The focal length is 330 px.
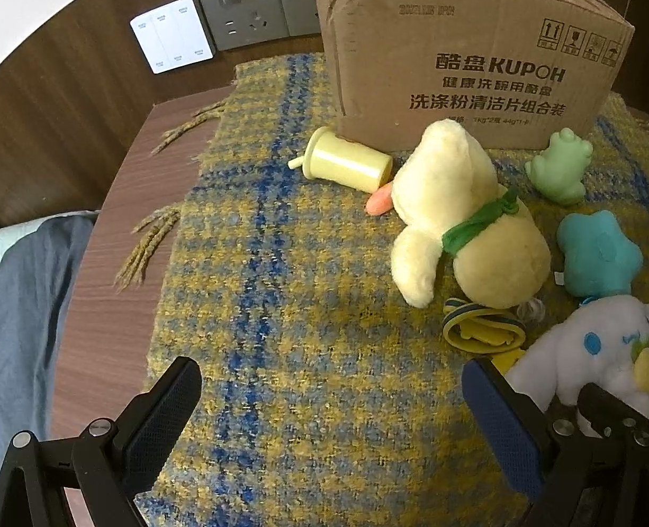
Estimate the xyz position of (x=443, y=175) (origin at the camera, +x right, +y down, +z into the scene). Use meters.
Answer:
(0.060, -0.045, 0.154)

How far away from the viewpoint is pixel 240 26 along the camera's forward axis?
26.4 centimetres

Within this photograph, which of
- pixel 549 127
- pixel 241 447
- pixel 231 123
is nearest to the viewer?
pixel 241 447

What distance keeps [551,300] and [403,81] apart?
16.3cm

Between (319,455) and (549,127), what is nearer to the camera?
(319,455)

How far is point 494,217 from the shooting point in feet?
0.489

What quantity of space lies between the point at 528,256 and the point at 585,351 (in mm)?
56

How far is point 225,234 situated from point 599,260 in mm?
247

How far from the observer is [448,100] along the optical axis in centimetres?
18.5

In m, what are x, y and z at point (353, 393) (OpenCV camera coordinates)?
(0.015, 0.069, 0.163)

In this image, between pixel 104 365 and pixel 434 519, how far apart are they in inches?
9.59

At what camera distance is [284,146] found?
0.254 metres

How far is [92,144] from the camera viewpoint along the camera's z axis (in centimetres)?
40.7

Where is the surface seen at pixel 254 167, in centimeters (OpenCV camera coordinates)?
(-5.5, -7.6, 24.7)

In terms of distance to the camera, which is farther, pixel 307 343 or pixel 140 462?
pixel 307 343

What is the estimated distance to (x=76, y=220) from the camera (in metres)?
0.475

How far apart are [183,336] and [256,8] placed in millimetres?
306

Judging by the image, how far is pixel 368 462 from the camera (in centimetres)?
14.4

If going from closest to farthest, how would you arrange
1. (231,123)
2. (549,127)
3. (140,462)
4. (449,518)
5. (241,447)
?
1. (140,462)
2. (449,518)
3. (241,447)
4. (549,127)
5. (231,123)

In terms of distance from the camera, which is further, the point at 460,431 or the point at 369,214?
the point at 369,214

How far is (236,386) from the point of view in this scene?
0.175 meters

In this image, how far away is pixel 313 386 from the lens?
0.168 meters

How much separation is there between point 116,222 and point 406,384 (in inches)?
11.23
